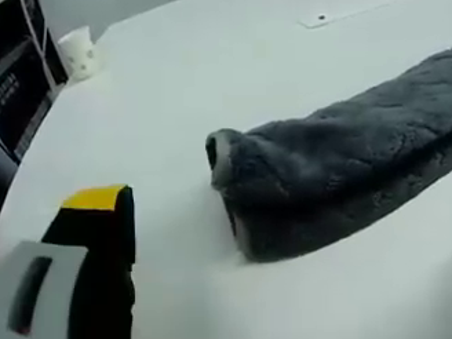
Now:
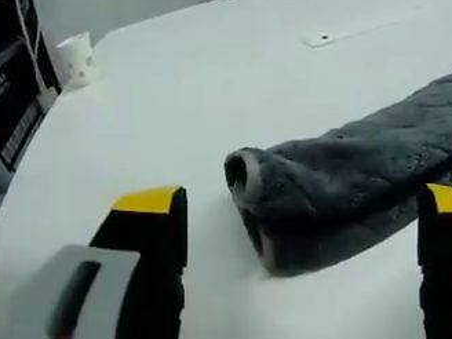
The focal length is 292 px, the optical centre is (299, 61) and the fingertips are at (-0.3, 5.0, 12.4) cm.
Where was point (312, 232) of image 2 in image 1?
[287, 216]
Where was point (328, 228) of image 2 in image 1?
[305, 212]
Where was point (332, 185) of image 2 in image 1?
[309, 167]
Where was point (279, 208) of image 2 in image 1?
[249, 191]
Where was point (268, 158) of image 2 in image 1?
[241, 139]
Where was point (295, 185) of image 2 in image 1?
[267, 167]
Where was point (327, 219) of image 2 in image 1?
[301, 203]
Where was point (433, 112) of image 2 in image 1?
[424, 90]
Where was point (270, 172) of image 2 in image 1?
[240, 154]
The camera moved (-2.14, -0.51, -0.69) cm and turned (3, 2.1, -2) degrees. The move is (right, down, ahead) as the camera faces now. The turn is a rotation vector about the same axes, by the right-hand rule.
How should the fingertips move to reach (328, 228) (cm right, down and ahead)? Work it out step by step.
Same point in image 1: (305, 212)
Lens distortion: too large to triangulate
Depth by eye ≈ 14.1 cm
Right of the camera ≈ 1.6 cm
Down from the camera ≈ 9.2 cm
Offset = (right, down, depth) - fingertips = (1.6, 9.2, 14.1) - (-0.3, 5.0, 12.4) = (1.9, 4.2, 1.7) cm
Between the fingers? no
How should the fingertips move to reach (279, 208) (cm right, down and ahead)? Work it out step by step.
Same point in image 1: (249, 191)
Lens distortion: noticeable, but triangulation still works here
Corrected for the turn = (249, 191) rotated by (-3, -2.1, 2) degrees = (232, 209)
Shift in x = 232 - 279 = -47 px
Pixels from centre = 232 - 299 = -67 px
Depth = (focal length * move right - pixels from centre * move ahead) / shift = (292 * (-2.14) - (-67) * (-0.69)) / (-47) = (-624.88 - 46.23) / (-47) = -671.11 / (-47) = 14.3 cm
Right of the camera ≈ -1.1 cm
Down from the camera ≈ 8.0 cm
Offset = (right, down, depth) - fingertips = (-1.1, 8.0, 14.3) - (-0.3, 5.0, 12.4) = (-0.8, 3.0, 1.9) cm
Between the fingers? no
